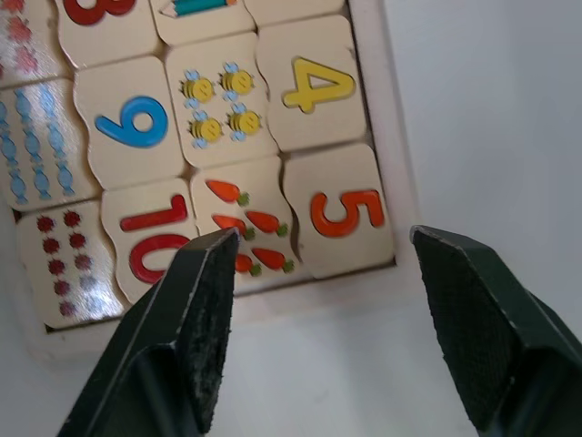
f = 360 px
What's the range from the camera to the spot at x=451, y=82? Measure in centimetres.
10.4 centimetres
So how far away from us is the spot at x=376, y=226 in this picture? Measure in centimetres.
10.9 centimetres
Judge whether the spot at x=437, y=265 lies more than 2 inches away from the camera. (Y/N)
Y
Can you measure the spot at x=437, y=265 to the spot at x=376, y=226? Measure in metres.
0.022 metres
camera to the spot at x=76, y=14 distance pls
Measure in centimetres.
10.0 centimetres
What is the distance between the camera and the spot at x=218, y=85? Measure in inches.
4.0 inches
